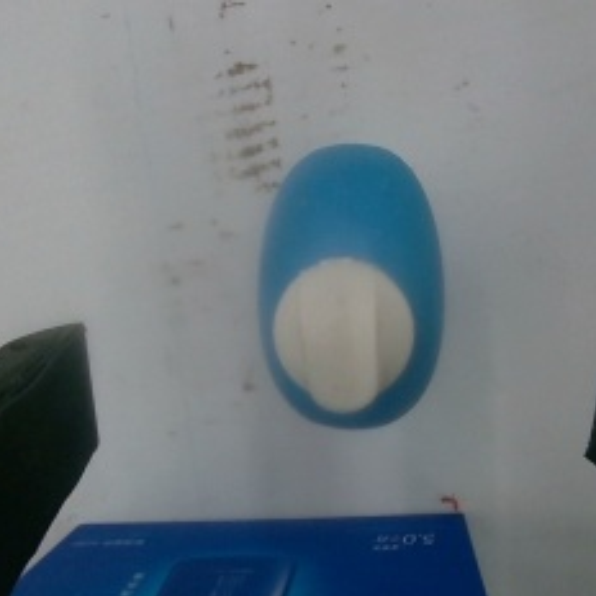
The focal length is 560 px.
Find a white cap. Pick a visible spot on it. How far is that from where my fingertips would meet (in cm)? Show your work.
Where the fingertips would meet: pixel (333, 345), depth ≈ 11.4 cm
White cap: pixel (342, 332), depth ≈ 12.4 cm
Ahead = object depth - fingertip depth = 12.4 - 11.4 = 1.0 cm
Right of the fingertips ≈ 0.3 cm
Down from the fingertips ≈ -0.2 cm
Distance = √(ahead² + right² + down²) = √(1.0² + 0.3² + (-0.2)²) = 1.1 cm
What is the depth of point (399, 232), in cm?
14.3
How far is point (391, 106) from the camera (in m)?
0.298
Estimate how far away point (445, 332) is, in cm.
31.1
